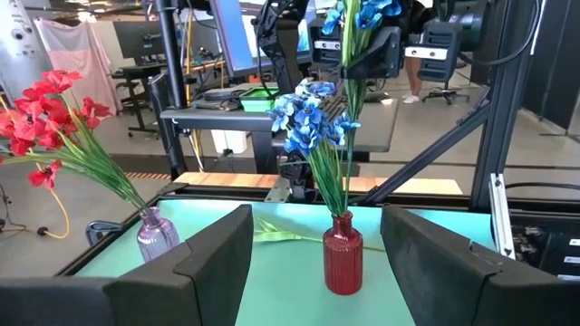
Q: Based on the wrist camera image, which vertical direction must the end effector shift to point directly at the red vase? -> down
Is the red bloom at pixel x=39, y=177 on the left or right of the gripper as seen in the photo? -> left
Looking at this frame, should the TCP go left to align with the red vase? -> no
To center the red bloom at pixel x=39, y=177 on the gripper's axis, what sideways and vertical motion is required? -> left: 284 millimetres / down: 63 millimetres
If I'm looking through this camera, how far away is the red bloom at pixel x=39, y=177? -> 313 millimetres
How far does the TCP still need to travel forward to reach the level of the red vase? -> 261 millimetres
